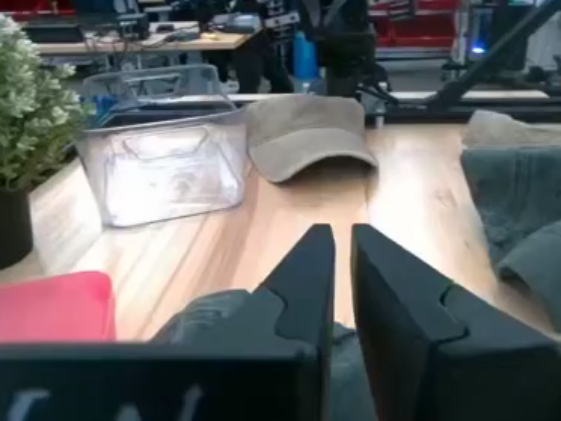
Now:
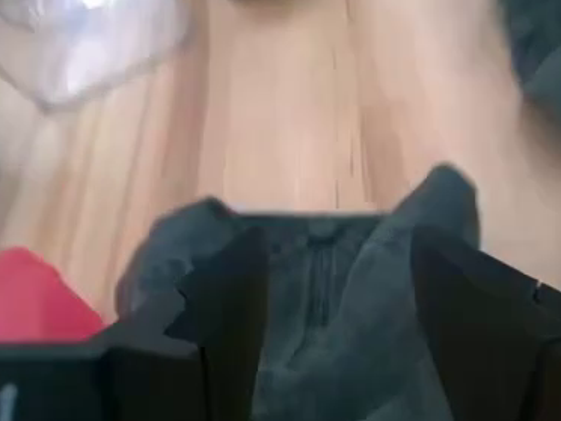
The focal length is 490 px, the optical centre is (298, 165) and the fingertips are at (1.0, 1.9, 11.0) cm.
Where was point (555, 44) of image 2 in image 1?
[520, 241]
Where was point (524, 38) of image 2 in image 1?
[497, 242]
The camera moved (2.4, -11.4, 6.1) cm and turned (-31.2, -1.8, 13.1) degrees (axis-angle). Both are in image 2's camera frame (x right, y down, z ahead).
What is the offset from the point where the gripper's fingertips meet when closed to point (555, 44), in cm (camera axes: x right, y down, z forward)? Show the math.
Match in image 1: (520, 241)
Lens distortion: small
Corrected for the turn = (520, 241) rotated by (31.2, 1.8, -13.1) degrees = (542, -99)
Parallax in y = -99 - 44 = -143 px
Pixels from centre = -99 - 165 = -264 px
Depth = (focal length * move down - pixels from centre * move ahead) / parallax = (490 * (-11.4) - (-264) * 6.1) / (-143) = (-5586 - (-1610.4)) / (-143) = -3975.6 / (-143) = 27.8 cm
Right of the camera ≈ 14.8 cm
Down from the camera ≈ -6.9 cm
Offset = (right, down, depth) - fingertips = (14.8, -6.9, 27.8) - (1.0, 1.9, 11.0) = (13.8, -8.8, 16.8) cm
Between the fingers? no
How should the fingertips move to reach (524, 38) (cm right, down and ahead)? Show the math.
Match in image 1: (497, 242)
Lens distortion: small
Corrected for the turn = (497, 242) rotated by (31.2, 1.8, -13.1) degrees = (516, -91)
Parallax in y = -91 - 38 = -129 px
Pixels from centre = -91 - 165 = -256 px
Depth = (focal length * move down - pixels from centre * move ahead) / parallax = (490 * (-11.4) - (-256) * 6.1) / (-129) = (-5586 - (-1561.6)) / (-129) = -4024.4 / (-129) = 31.2 cm
Right of the camera = (x - centre x) * depth / focal length = (524 - 298) * 31.2 / 490 = 14.4 cm
Down from the camera = (y - centre y) * depth / focal length = (38 - 165) * 31.2 / 490 = -8.1 cm
Offset = (right, down, depth) - fingertips = (14.4, -8.1, 31.2) - (1.0, 1.9, 11.0) = (13.4, -10.0, 20.2) cm
Between the fingers? no
